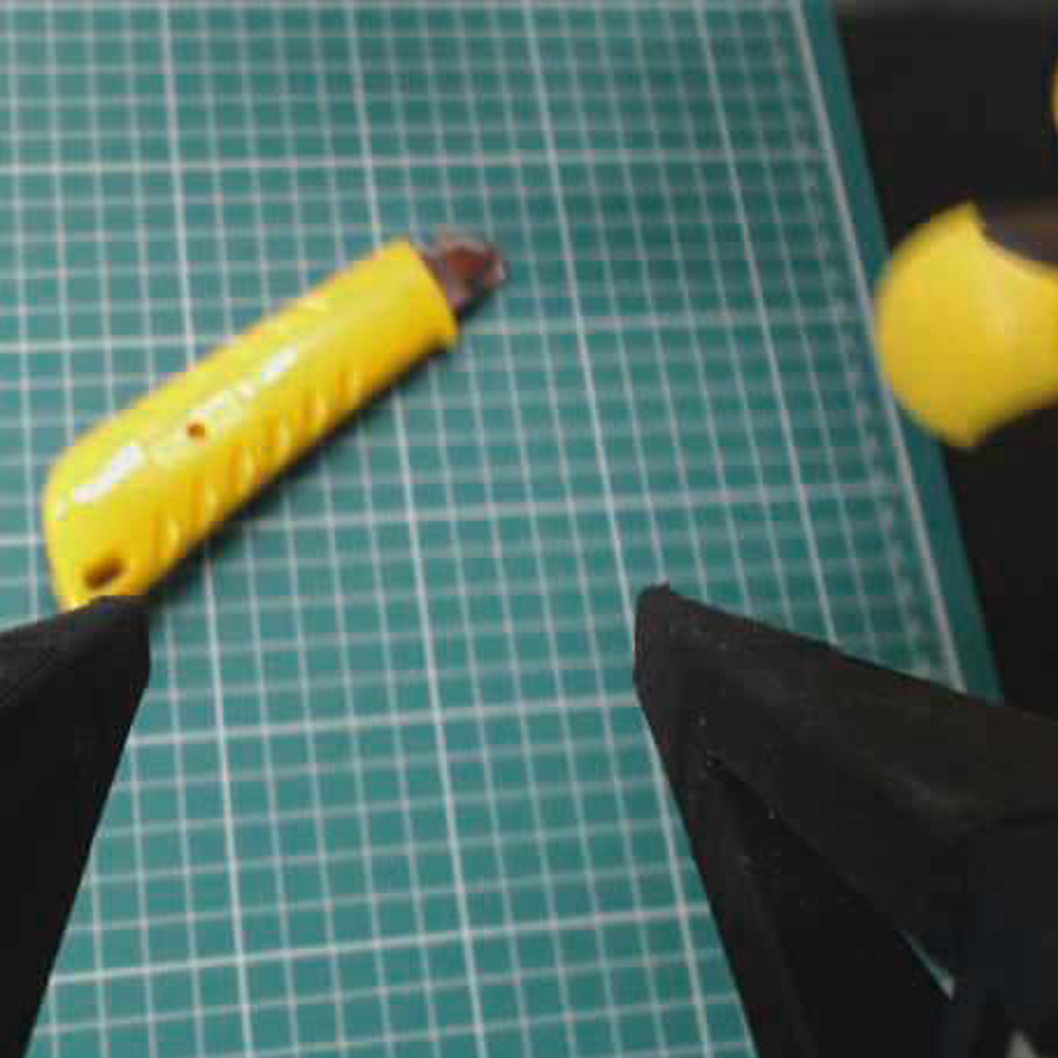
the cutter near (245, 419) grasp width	3.1 centimetres
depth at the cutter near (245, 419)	33.6 centimetres
